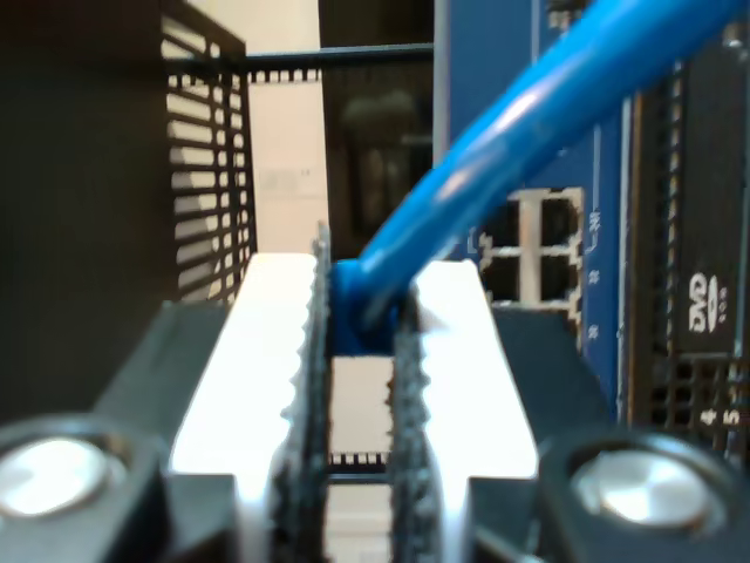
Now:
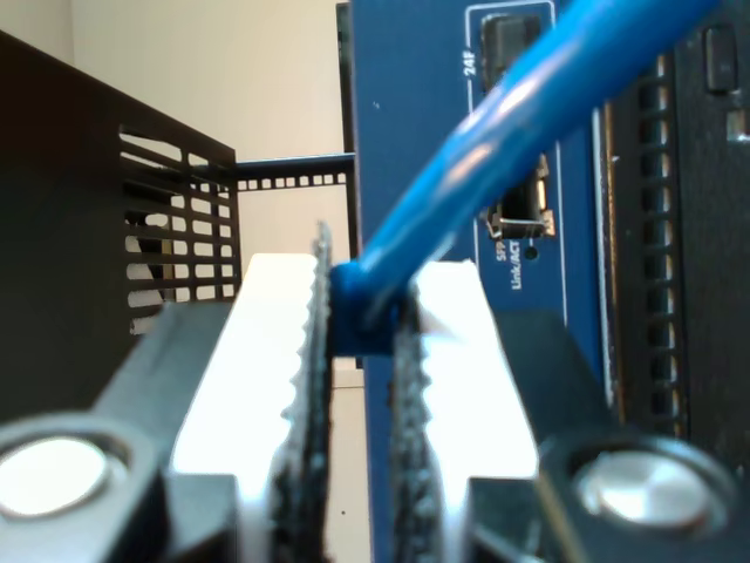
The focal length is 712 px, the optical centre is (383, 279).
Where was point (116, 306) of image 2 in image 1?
[162, 188]
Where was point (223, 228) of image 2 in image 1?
[234, 117]
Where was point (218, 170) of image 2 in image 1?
[229, 63]
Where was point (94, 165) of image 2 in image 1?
[142, 56]
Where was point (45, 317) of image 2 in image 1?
[113, 193]
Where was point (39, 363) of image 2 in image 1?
[111, 232]
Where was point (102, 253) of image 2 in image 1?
[150, 138]
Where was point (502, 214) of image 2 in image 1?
hidden
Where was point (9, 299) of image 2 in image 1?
[89, 175]
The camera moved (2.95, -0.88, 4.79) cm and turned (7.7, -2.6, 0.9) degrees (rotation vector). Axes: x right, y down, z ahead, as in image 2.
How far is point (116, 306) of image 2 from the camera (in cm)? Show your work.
Match in image 1: (162, 188)
Lens distortion: small
Without the rotation = (162, 188) rotated by (-7.7, 2.6, -0.9) degrees = (198, 288)
Shift in x = 198 - 116 = 82 px
Pixels from centre = 198 - 383 = -185 px
Depth = (focal length · move right - pixels from centre · move ahead) / shift = (712 · 2.95 - (-185) · 4.79) / 82 = (2100.4 - (-886.15)) / 82 = 2986.55 / 82 = 36.4 cm
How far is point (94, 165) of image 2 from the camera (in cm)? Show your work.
Match in image 1: (142, 56)
Lens distortion: small
Without the rotation = (142, 56) rotated by (-7.7, 2.6, -0.9) degrees = (182, 163)
Shift in x = 182 - 94 = 88 px
Pixels from centre = 182 - 383 = -201 px
Depth = (focal length · move right - pixels from centre · move ahead) / shift = (712 · 2.95 - (-201) · 4.79) / 88 = (2100.4 - (-962.79)) / 88 = 3063.19 / 88 = 34.8 cm
